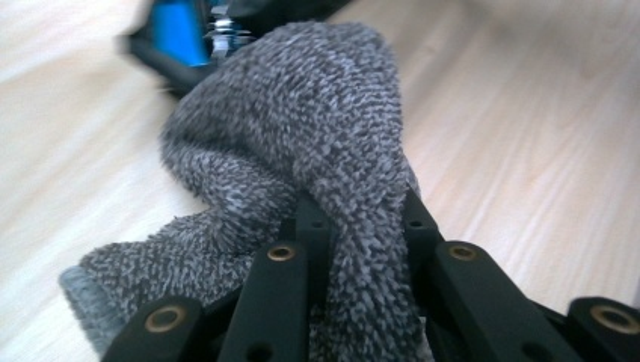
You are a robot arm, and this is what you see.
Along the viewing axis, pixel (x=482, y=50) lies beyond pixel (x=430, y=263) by 0.11 m.
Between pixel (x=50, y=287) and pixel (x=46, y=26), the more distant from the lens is pixel (x=46, y=26).
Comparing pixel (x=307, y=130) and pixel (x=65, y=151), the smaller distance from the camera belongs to pixel (x=307, y=130).
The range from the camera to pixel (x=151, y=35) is 0.11 m.
